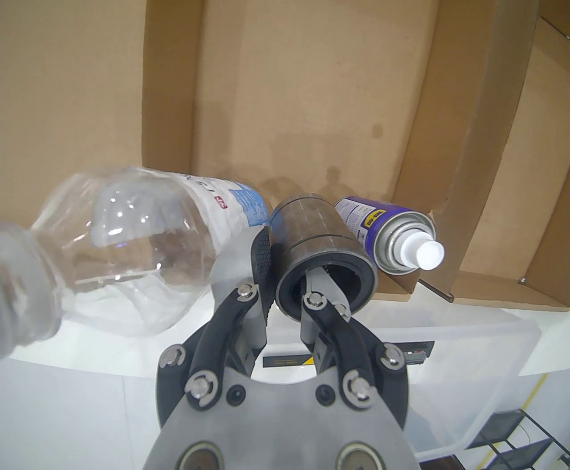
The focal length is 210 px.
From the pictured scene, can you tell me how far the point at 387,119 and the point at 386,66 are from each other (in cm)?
4.5

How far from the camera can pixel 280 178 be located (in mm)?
204

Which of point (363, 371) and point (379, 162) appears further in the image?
point (379, 162)

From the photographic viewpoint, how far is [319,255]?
10.4 centimetres

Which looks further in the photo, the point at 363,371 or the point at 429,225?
the point at 429,225

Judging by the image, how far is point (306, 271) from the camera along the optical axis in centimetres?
10.9

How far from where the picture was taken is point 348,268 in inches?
4.69

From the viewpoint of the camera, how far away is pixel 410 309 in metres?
0.192

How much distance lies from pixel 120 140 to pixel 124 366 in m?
0.265

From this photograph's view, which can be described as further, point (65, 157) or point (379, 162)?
point (379, 162)

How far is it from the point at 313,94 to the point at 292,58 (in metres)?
0.033

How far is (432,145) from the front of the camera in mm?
176

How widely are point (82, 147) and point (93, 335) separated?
0.707 ft

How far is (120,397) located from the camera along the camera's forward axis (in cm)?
30.4

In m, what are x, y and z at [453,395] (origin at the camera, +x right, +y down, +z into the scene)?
(0.225, 0.195, 0.257)

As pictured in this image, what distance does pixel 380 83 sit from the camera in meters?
0.186

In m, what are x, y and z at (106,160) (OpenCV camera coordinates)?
(-0.111, -0.054, 0.130)

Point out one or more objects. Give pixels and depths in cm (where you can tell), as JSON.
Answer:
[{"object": "upright spray can", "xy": [382, 235], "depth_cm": 13.3}, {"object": "clear bottle", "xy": [134, 241]}, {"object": "steel sleeve", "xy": [319, 249], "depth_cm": 10.5}]
